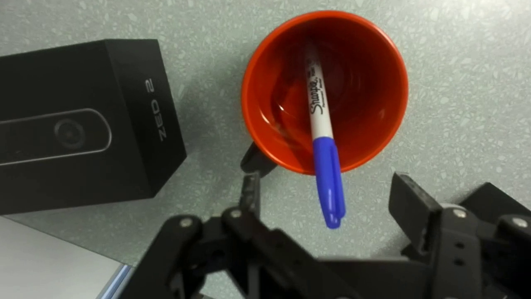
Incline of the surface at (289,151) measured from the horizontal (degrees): 86°
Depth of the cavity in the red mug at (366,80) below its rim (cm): 8.0 centimeters
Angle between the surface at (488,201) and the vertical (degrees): 2°
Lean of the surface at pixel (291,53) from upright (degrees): 72°
